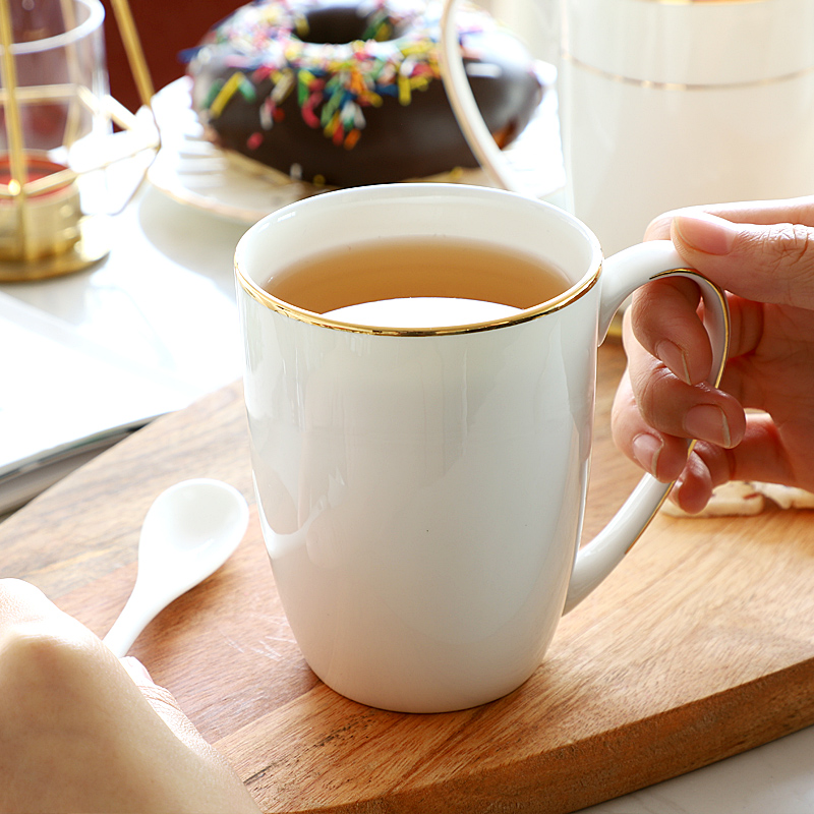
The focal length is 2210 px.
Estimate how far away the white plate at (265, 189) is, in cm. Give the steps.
Edges: (149, 165), (561, 150)
Real span ≈ 14.5 cm
Span in the image = √((561 - 149)² + (165 - 150)²) = 412 px
Depth = focal length × real span / span in the image = 2210 × 14.5 / 412 = 77.8 cm
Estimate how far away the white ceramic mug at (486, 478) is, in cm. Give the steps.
Edges: (467, 186), (467, 708)
Real span ≈ 11.6 cm
Span in the image = 708 - 186 = 522 px
Depth = focal length × real span / span in the image = 2210 × 11.6 / 522 = 49.1 cm
